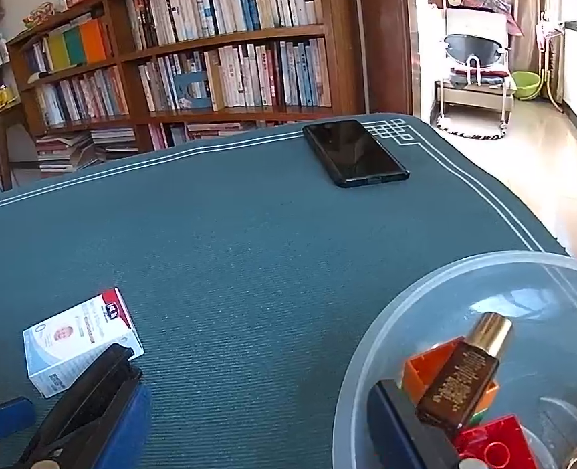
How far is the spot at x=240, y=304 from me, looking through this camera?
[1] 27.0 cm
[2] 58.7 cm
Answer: 1
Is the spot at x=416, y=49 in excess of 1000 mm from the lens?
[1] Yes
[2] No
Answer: 1
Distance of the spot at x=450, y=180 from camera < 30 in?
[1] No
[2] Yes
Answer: 2
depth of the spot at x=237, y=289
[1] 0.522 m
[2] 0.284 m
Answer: 2
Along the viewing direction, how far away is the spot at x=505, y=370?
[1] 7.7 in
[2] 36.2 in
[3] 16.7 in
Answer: 1
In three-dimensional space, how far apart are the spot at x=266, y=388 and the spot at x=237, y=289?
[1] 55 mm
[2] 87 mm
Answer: 2
